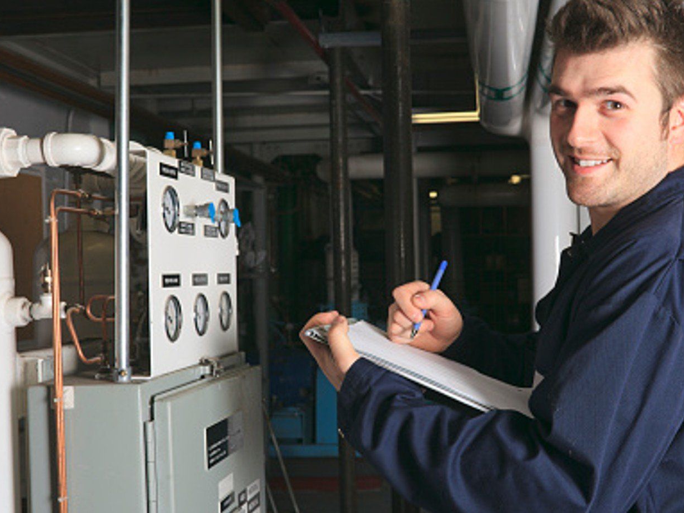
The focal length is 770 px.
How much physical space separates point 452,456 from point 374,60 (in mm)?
4646

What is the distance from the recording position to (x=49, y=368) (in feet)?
6.50

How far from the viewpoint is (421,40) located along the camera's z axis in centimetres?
392

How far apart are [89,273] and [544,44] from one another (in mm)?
1872

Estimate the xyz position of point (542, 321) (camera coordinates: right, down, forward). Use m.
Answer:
(0.34, 0.11, 1.29)

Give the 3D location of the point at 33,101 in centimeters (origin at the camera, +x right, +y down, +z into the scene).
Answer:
(-197, -99, 501)

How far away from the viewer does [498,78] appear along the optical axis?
2557 millimetres

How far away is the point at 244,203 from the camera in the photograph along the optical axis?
8.16 m

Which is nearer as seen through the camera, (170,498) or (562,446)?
(562,446)

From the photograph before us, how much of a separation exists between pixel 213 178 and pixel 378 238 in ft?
20.6

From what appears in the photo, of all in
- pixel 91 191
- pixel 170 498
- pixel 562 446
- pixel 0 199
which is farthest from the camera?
pixel 0 199

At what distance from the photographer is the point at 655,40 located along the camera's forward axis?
1024 millimetres

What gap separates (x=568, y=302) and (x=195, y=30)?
4.08 meters

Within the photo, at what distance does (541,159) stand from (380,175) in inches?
127

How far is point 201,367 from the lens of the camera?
78.7 inches

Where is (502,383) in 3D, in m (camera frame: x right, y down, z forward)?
(0.26, 0.21, 1.24)

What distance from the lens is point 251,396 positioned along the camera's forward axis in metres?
2.15

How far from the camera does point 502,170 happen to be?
6.44 m

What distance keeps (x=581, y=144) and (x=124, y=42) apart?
3.75ft

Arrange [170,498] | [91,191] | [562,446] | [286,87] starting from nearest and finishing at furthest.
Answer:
[562,446]
[170,498]
[91,191]
[286,87]

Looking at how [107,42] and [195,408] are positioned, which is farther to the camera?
[107,42]

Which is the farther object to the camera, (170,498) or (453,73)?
(453,73)

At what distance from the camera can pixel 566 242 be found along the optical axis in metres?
3.09
